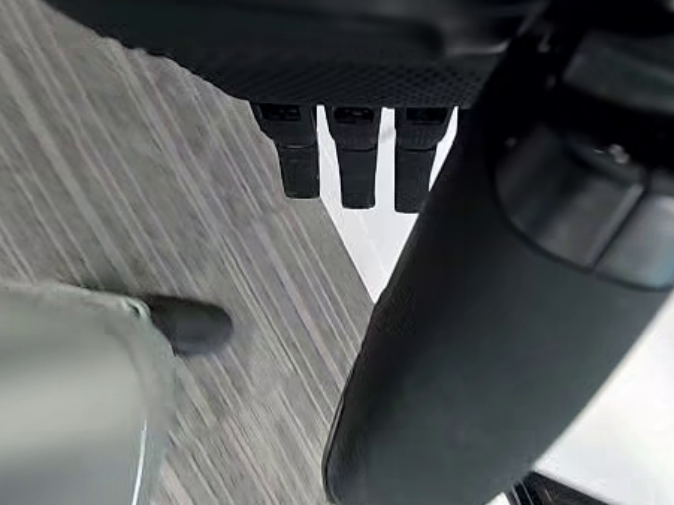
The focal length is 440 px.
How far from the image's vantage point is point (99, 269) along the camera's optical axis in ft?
1.84

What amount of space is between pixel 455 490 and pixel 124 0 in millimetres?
75

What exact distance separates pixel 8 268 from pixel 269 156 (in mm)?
326

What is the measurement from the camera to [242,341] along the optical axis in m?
0.61

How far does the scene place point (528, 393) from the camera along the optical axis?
0.160ft

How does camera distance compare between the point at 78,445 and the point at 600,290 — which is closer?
the point at 600,290

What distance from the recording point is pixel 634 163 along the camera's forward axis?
37 mm

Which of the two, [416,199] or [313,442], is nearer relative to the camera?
[416,199]

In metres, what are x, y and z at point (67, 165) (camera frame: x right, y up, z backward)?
(-0.312, 0.103, -0.557)

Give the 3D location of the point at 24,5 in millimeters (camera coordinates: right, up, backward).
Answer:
(-362, 289, -550)

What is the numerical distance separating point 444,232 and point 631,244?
1.8 centimetres

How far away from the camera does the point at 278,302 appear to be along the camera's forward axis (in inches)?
25.03

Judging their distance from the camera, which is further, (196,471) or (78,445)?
(196,471)

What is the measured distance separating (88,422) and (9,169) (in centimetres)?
47.7

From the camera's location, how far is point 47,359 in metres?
0.17

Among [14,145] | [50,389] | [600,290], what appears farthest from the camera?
[14,145]

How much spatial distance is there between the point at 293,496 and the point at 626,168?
2.227 ft

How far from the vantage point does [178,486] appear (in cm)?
57.8

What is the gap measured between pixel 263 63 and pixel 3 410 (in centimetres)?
15.0

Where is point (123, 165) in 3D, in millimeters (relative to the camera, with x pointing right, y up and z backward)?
(-260, 108, -577)

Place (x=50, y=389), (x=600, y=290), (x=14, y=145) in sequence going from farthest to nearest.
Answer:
1. (x=14, y=145)
2. (x=50, y=389)
3. (x=600, y=290)

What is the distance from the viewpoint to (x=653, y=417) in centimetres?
32.2

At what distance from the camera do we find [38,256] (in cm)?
54.2
